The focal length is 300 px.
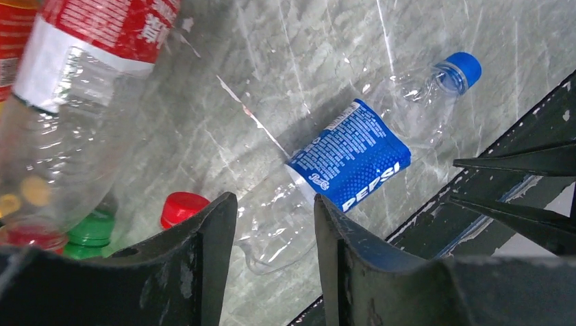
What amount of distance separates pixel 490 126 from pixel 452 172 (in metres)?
0.057

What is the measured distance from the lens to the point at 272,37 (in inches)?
8.36

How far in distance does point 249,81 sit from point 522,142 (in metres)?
0.283

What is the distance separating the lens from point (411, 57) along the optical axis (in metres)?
0.243

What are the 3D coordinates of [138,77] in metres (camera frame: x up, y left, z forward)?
(0.045, 0.079, 0.155)

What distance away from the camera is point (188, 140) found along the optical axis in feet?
0.717

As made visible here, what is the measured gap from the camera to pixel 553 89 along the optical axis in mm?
292

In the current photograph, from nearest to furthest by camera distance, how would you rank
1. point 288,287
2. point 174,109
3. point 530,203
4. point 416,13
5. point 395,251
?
point 395,251
point 174,109
point 416,13
point 288,287
point 530,203

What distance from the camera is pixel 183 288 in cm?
7.9

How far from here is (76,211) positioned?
17.2cm

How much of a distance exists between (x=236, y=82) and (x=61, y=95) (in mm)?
109

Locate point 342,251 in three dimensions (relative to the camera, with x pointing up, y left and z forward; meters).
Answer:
(-0.024, -0.015, 0.081)

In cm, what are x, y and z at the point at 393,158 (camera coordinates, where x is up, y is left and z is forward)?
(0.3, -7.5, 21.1)

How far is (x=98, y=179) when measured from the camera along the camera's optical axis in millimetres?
173

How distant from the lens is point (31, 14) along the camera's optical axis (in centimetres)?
14.4

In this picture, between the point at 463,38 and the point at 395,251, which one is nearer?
the point at 395,251

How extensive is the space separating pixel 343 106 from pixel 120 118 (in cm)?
16.0

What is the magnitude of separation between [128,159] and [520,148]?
14.34 inches

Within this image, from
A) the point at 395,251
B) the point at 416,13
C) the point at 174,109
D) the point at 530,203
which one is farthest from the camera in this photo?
the point at 530,203

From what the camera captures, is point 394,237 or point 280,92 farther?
point 394,237

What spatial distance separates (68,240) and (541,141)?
0.426 metres

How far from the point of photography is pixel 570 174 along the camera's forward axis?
17.1 centimetres

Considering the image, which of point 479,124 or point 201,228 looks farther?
point 479,124
